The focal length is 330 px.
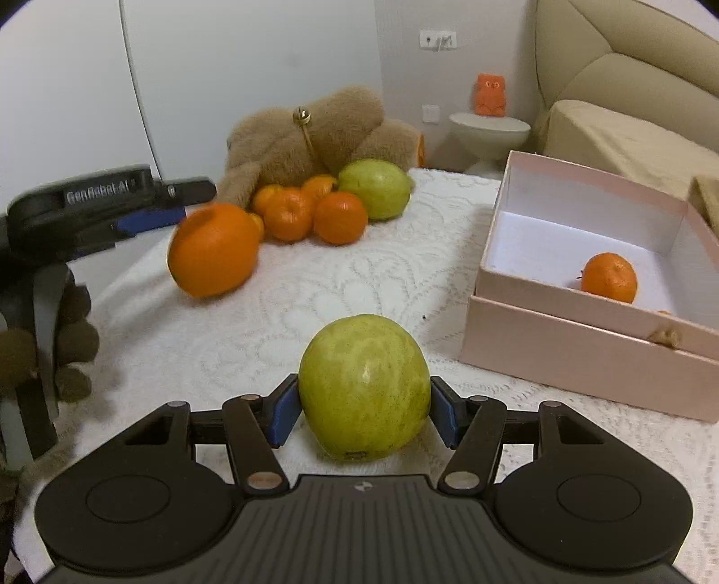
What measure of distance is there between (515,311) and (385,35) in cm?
163.6

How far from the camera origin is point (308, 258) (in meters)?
0.28

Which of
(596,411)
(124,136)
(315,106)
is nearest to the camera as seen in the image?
(596,411)

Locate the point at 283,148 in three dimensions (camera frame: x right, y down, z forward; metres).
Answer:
(-0.082, -0.158, 0.308)

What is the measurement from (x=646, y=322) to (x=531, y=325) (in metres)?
0.06

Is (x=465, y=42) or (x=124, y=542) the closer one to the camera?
(x=124, y=542)

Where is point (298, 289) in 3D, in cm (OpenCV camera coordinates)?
(-5.0, -1.1, 25.2)

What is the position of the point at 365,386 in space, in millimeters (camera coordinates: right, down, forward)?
(1, 28, 110)

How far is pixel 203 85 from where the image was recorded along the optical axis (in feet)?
1.75

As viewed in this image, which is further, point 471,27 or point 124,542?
point 471,27

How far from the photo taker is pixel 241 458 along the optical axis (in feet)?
0.20

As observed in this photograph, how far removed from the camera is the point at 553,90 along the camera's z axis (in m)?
0.96

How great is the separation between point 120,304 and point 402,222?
28.6 cm

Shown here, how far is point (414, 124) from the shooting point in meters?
1.48

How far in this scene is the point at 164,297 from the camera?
261mm

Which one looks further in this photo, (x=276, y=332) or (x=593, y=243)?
(x=593, y=243)

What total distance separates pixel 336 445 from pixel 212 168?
71.3cm

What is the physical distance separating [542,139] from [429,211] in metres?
1.17

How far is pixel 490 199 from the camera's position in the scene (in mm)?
331

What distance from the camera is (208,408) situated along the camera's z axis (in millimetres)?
177

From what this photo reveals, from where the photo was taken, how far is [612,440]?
60 mm

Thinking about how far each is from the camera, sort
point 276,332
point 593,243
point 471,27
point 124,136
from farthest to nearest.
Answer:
point 471,27 > point 124,136 > point 593,243 > point 276,332

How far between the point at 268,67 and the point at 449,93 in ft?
3.17
